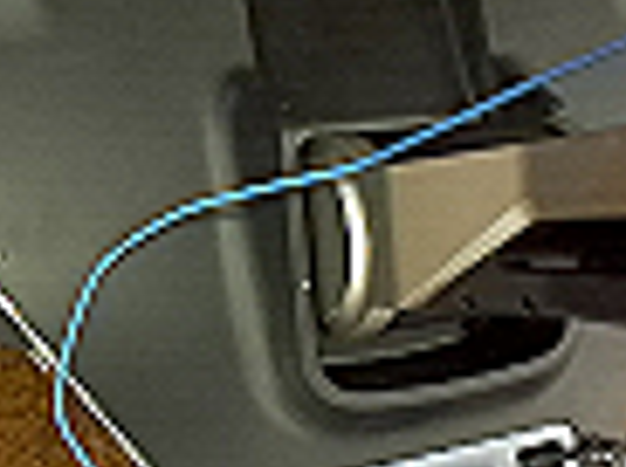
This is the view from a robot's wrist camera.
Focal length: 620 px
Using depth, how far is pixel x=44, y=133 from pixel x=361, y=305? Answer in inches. roughly 8 inches
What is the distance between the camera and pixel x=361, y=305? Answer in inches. roughly 14 inches
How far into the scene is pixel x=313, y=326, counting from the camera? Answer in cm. roughly 38 centimetres
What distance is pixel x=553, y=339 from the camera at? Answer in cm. roughly 47 centimetres
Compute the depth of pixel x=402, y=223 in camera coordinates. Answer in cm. roughly 32 centimetres
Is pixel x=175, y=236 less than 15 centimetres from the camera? no
